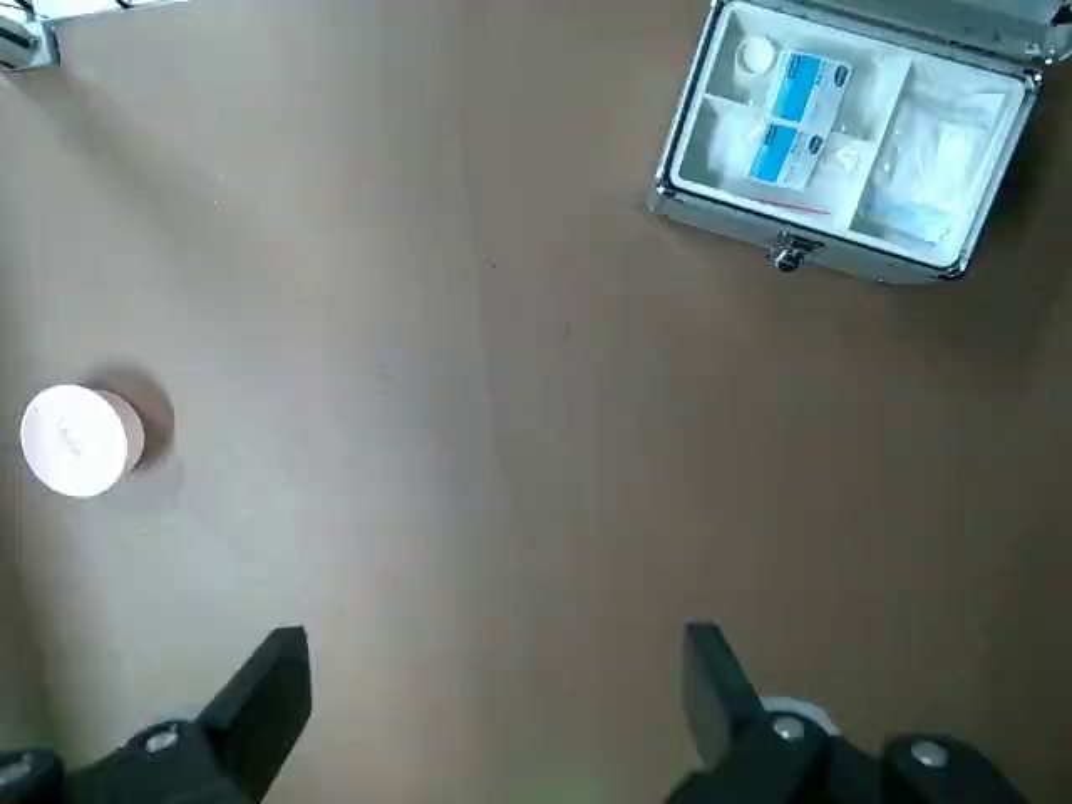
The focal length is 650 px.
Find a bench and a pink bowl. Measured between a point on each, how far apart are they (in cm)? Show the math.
Bench: at (501, 421), depth ≈ 67.4 cm
Pink bowl: at (82, 441), depth ≈ 72.5 cm
Gap across the image ≈ 47.6 cm
Depth gap = 72.5 - 67.4 = 5.1 cm
Distance = √(gap across the image² + depth gap²) = √(47.6² + 5.1²) = 47.9 cm
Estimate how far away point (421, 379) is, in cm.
67.7
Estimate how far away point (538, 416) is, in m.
0.669
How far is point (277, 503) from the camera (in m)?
0.713
